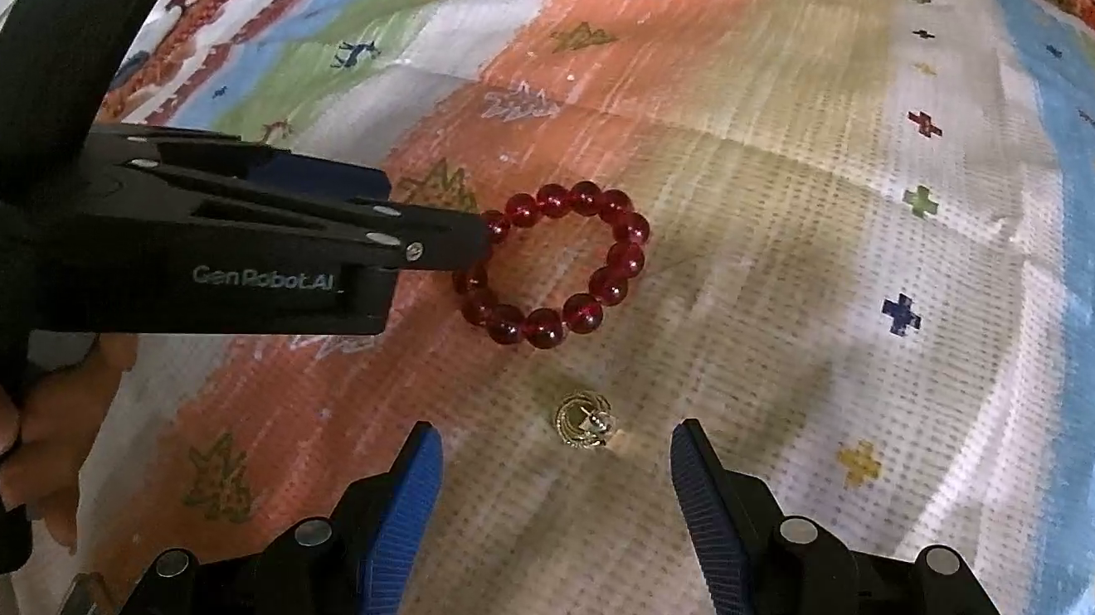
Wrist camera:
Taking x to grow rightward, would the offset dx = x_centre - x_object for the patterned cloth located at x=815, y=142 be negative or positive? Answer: negative
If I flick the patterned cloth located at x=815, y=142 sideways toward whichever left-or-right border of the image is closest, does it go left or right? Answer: right
